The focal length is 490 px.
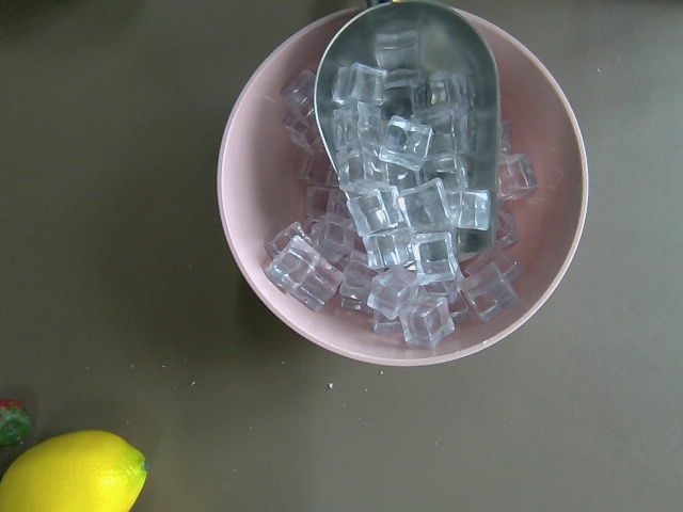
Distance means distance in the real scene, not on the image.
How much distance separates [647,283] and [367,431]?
23.0 cm

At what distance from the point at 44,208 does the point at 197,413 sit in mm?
190

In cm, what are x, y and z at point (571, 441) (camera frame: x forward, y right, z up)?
(35.2, 16.3, -13.4)

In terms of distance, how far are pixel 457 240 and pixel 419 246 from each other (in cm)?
2.3

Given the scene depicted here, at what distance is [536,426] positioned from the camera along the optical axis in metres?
0.35

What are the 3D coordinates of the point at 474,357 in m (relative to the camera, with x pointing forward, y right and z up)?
(0.357, 0.095, -0.075)

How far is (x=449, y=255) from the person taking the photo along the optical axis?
27.0 centimetres

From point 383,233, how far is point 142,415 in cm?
22.5

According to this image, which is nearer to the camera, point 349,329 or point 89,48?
point 349,329

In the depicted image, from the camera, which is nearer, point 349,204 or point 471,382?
point 349,204

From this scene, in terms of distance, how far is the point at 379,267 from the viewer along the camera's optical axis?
28.2cm

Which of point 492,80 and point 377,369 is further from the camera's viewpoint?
point 377,369

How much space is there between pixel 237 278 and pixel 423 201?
0.522 ft

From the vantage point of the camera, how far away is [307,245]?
0.30 metres

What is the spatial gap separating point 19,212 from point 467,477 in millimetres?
381

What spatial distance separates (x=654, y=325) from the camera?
35.7 centimetres

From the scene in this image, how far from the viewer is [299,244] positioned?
29.4 cm

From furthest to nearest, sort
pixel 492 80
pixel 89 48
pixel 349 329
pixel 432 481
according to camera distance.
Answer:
pixel 89 48 → pixel 432 481 → pixel 349 329 → pixel 492 80

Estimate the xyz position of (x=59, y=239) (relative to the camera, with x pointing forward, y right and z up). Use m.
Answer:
(0.366, -0.210, 0.011)

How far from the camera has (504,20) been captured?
373 millimetres

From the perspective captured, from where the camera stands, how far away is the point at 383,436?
35.4 centimetres

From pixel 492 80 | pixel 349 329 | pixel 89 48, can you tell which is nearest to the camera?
pixel 492 80

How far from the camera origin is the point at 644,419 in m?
0.35
